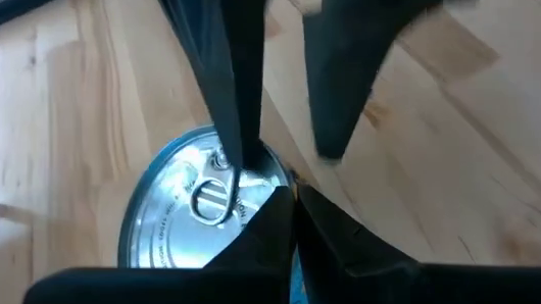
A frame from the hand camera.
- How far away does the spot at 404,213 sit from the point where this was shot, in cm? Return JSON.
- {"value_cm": 16.6}
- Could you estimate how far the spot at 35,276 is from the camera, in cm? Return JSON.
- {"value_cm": 19.4}
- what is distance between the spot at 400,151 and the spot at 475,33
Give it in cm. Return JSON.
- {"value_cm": 10.0}
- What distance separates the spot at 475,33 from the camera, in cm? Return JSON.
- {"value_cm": 20.9}
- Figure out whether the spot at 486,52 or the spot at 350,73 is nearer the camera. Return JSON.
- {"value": "spot at 350,73"}
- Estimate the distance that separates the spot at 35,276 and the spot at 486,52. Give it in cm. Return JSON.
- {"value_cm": 30.3}
